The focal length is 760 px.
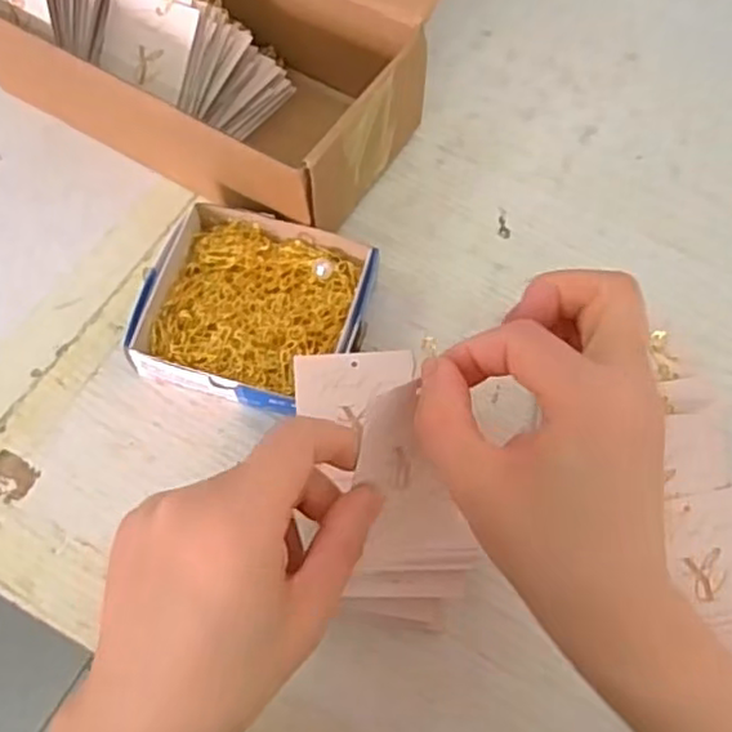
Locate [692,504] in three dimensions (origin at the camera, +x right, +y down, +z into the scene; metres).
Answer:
(0.156, 0.066, 0.363)

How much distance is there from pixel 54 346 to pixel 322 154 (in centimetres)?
18.2

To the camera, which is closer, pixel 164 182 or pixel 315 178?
pixel 315 178

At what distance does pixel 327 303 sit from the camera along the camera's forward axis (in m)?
0.416

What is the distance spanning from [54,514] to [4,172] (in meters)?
0.231

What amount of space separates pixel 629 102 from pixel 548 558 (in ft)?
1.237

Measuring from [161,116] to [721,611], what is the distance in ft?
1.229

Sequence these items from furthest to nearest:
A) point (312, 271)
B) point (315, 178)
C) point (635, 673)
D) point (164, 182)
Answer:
1. point (164, 182)
2. point (312, 271)
3. point (315, 178)
4. point (635, 673)

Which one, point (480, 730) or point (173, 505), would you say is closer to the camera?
point (173, 505)

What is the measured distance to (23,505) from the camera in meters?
0.380

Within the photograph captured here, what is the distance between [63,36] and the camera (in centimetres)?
44.1

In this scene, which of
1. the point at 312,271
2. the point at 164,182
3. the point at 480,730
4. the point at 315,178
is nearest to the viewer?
the point at 480,730

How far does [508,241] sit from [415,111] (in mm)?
97

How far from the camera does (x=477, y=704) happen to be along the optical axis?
344mm

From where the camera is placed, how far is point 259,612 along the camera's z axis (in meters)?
0.232

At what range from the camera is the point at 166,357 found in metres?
0.395

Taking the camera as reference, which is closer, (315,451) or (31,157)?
(315,451)

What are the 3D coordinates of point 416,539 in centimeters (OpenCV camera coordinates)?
(2.3, 8.0, 35.1)

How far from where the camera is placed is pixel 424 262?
0.447m

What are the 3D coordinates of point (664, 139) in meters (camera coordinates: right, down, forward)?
(0.192, -0.146, 0.490)

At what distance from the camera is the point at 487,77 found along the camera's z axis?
511 mm

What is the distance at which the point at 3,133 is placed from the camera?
19.27 inches

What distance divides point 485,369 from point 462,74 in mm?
315
